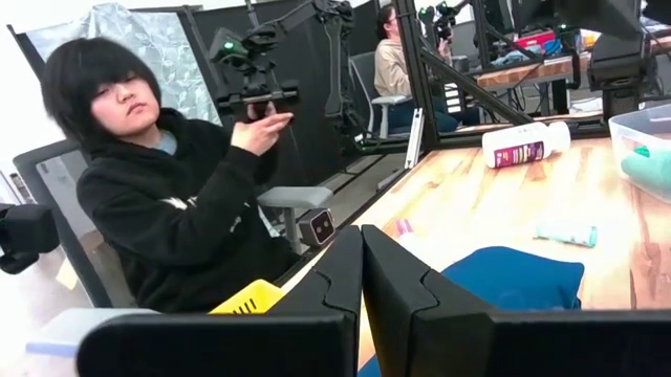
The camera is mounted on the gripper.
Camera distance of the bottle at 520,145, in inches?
about 23.2 inches
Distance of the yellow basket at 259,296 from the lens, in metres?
about 0.374 metres
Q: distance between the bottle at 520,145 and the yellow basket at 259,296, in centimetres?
about 50.0 centimetres
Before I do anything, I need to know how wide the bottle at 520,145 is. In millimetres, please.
about 65 millimetres
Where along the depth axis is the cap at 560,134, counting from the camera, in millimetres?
about 577 millimetres
